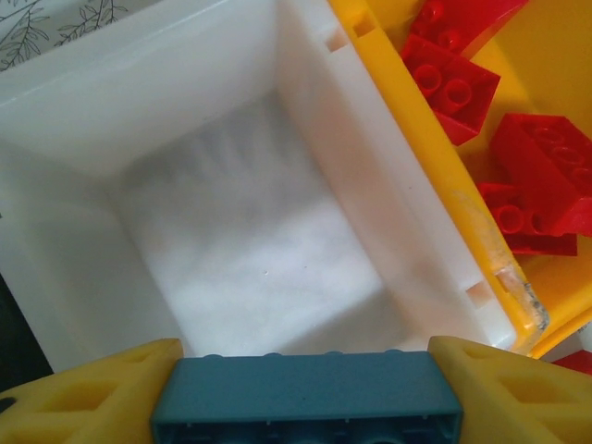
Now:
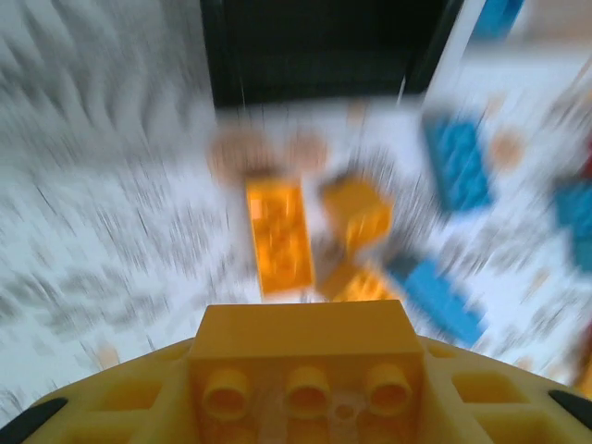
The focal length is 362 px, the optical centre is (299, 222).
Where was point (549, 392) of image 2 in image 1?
on the gripper
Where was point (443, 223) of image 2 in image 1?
out of view
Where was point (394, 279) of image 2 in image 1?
out of view
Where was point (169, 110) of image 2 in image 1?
out of view
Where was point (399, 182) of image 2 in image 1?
out of view
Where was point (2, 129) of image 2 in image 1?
out of view
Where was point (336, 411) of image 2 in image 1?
moved
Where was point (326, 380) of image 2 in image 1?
moved
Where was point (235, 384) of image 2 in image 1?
moved
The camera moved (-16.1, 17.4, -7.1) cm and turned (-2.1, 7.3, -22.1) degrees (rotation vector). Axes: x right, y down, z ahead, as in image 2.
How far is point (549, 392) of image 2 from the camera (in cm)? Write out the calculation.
Match in image 1: it moves with the camera, so can't triangulate
Depth ~ 6.2 cm
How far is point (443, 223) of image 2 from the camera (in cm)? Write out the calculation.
Match in image 1: out of view, so can't triangulate
Depth ~ 24.9 cm
